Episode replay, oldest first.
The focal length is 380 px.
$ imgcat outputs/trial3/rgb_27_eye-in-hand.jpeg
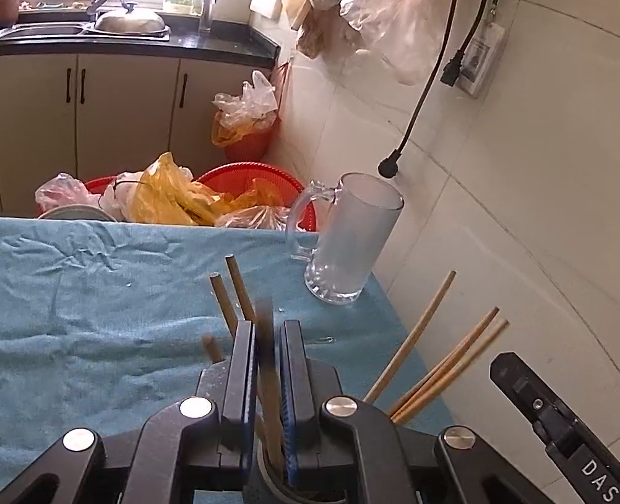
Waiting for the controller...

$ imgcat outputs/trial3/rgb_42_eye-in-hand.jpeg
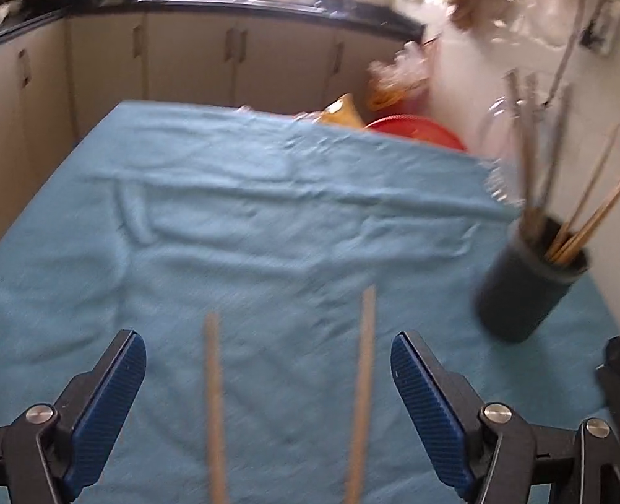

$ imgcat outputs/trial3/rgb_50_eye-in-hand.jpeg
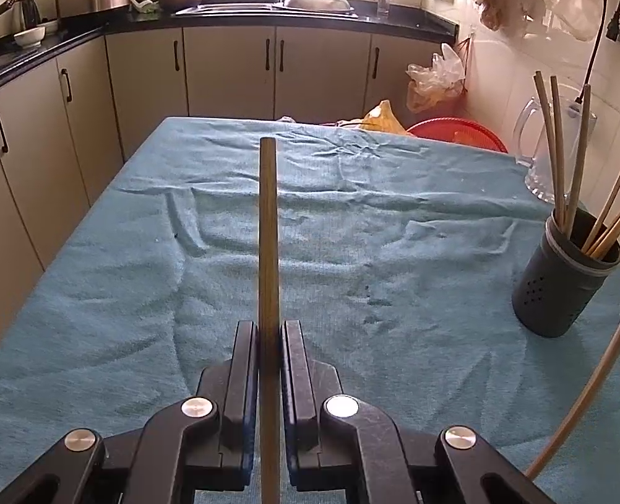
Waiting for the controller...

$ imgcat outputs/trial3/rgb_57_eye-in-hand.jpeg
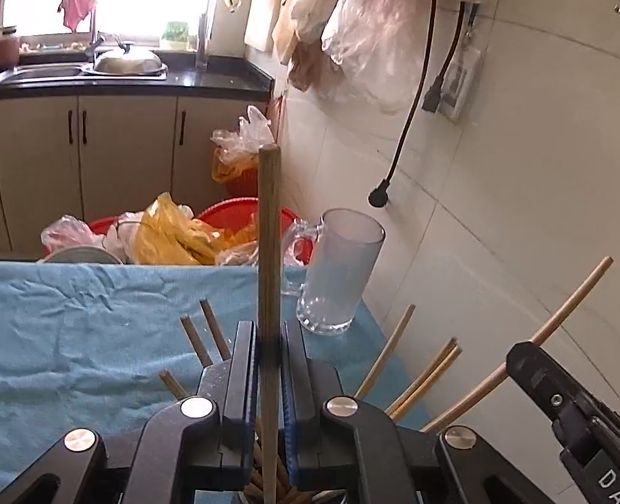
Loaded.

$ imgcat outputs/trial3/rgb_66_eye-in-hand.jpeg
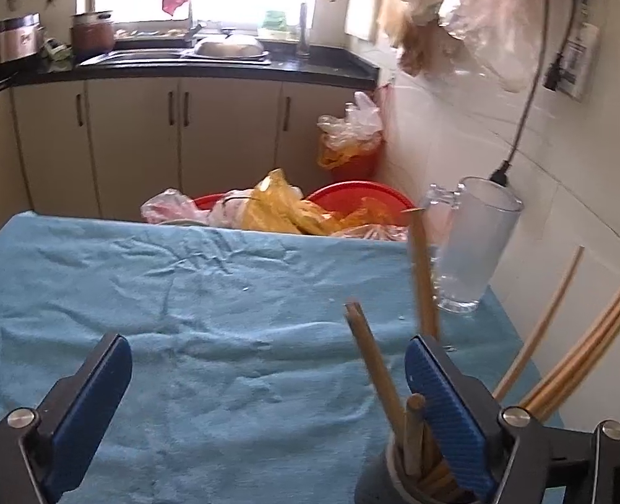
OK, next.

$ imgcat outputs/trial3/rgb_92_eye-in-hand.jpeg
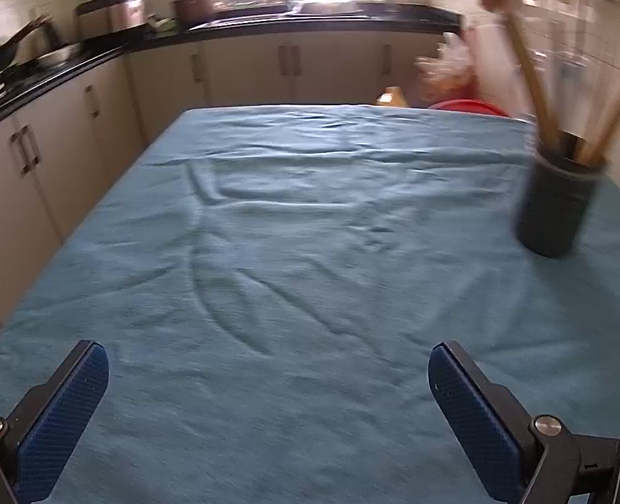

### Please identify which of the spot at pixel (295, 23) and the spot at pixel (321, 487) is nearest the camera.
spot at pixel (321, 487)

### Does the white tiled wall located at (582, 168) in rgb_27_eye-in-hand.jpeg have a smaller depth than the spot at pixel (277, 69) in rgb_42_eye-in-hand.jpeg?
yep

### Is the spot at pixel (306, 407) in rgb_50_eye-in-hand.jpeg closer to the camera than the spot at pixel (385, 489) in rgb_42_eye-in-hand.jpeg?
yep

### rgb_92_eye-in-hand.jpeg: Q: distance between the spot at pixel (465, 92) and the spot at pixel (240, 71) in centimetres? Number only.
90

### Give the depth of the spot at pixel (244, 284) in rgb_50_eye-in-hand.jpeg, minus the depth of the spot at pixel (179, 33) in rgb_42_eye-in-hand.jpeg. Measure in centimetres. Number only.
-89

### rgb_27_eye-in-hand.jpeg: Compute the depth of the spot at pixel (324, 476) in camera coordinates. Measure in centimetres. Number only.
7

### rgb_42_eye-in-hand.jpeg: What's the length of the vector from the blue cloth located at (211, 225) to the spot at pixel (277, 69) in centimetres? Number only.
121

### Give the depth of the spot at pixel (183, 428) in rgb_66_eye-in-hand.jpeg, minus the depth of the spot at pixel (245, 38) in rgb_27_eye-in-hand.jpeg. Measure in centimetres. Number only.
-118

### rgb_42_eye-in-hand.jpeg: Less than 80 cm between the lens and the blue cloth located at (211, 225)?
yep

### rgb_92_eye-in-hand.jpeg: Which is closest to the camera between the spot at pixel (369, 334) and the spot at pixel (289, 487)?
spot at pixel (289, 487)

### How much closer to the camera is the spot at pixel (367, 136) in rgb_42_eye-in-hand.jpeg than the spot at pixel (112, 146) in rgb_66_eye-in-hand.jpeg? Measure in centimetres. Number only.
71

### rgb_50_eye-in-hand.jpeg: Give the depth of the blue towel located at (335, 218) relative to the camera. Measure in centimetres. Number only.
41

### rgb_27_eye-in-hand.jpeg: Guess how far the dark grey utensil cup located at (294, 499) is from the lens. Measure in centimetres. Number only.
20

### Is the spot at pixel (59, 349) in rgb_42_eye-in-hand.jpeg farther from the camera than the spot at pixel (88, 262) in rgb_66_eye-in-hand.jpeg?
nope

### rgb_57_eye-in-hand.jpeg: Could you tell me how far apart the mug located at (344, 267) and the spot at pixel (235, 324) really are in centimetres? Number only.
16

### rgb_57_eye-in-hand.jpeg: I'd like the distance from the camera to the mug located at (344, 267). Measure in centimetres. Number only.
45

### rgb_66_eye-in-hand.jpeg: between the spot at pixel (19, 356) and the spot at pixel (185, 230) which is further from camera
spot at pixel (185, 230)

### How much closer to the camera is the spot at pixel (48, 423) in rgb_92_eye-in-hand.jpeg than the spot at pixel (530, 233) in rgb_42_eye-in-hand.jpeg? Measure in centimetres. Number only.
21

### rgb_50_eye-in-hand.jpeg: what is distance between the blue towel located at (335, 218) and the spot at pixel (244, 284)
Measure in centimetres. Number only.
14

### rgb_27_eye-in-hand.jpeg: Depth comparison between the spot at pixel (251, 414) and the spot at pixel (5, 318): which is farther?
spot at pixel (5, 318)

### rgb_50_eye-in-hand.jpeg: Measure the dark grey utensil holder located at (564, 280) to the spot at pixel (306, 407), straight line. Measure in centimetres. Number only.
29

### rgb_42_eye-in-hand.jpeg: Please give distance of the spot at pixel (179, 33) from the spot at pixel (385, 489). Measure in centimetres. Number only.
150

